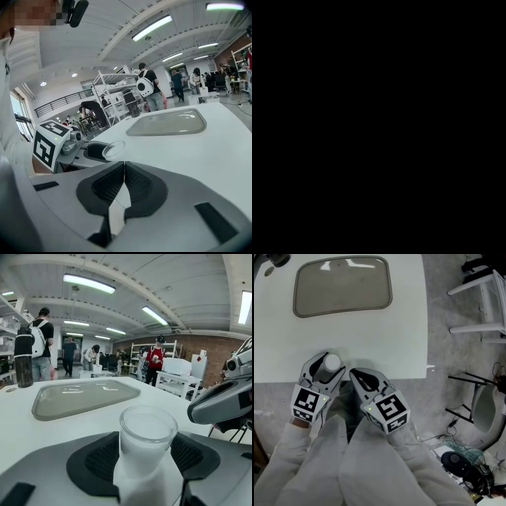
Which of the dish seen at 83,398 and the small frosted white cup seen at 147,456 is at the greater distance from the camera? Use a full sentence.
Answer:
Looking at the dish seen at 83,398 and the small frosted white cup seen at 147,456, the one further back is the dish.
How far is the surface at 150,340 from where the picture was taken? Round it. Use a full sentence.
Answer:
In this image, the depth of the surface at 150,340 is roughly 4.9 m.
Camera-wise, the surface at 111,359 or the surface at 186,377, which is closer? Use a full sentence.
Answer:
Between the surface at 111,359 and the surface at 186,377, the one more in the foreground is the surface at 186,377.
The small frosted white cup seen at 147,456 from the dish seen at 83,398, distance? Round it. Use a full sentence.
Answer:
The dish seen at 83,398 lies at a distance from the small frosted white cup seen at 147,456 of about 0.3 m.
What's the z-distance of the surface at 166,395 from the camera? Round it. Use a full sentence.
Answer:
From the viewpoint of this photo, the surface at 166,395 is 0.4 m away.
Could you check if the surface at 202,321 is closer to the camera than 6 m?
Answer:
yep
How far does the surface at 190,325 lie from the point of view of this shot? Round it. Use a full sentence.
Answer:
Looking through the camera, the surface at 190,325 is about 2.9 m away.
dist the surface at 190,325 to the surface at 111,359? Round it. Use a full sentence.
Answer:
A string stretched from the surface at 190,325 to the surface at 111,359 would measure 4.3 m.
